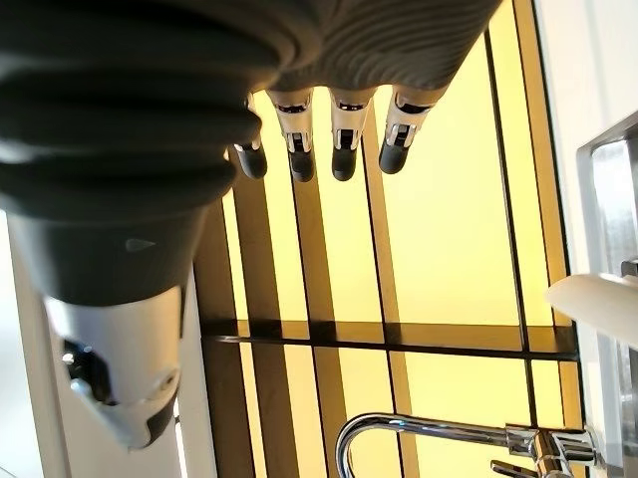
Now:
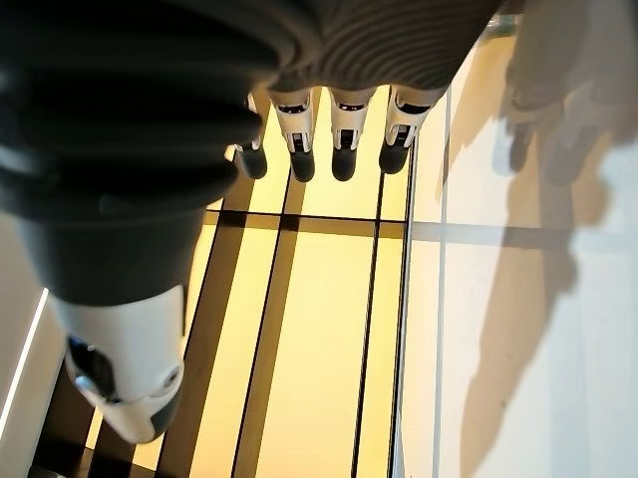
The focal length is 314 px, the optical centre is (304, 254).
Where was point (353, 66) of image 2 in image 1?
on the gripper
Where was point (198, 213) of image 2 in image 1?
on the gripper
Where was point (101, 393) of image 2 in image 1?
on the gripper
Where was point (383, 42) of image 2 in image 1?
on the gripper
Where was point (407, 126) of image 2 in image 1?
on the gripper
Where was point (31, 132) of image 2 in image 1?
on the gripper
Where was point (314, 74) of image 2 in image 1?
on the gripper
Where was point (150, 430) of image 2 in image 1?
on the gripper
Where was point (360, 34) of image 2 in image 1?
on the gripper
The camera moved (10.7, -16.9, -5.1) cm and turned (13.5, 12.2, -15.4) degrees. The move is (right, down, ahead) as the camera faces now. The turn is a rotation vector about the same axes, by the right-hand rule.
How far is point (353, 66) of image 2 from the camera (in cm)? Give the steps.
Match in image 1: it moves with the camera, so can't triangulate
Depth by eye ≈ 8.2 cm
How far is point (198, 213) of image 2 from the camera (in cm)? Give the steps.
Match in image 1: it moves with the camera, so can't triangulate
Depth by eye ≈ 6.3 cm
